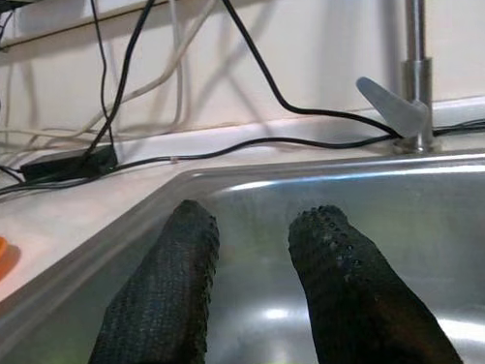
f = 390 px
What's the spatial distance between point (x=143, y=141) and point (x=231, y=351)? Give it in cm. about 31.3 cm
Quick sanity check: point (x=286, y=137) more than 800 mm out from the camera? no
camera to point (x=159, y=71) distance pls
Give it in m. about 0.511 m
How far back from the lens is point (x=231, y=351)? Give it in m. about 0.395 m
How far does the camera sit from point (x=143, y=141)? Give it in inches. about 22.0 in
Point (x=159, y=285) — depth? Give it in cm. about 6.6 cm
